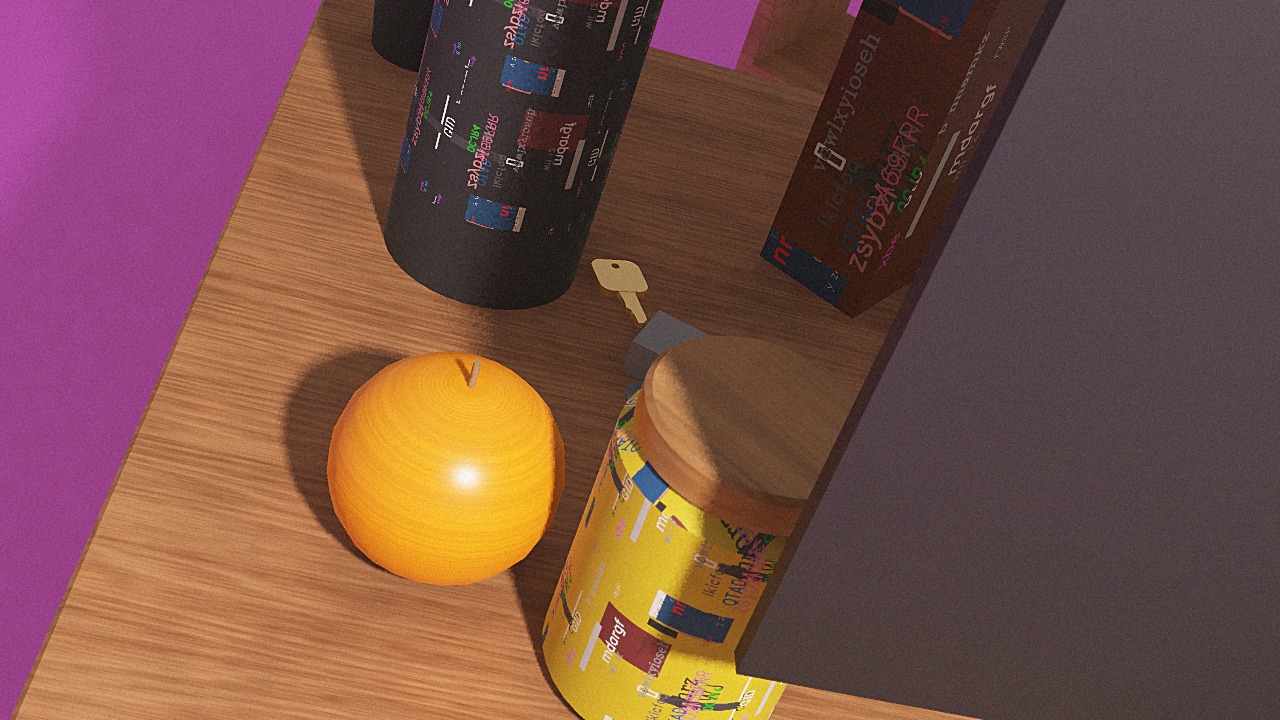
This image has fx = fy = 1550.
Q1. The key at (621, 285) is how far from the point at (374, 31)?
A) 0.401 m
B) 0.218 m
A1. B

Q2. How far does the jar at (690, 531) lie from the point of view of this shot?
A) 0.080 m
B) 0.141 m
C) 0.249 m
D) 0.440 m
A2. D

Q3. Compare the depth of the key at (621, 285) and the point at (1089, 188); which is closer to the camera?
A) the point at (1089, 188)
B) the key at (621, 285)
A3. A

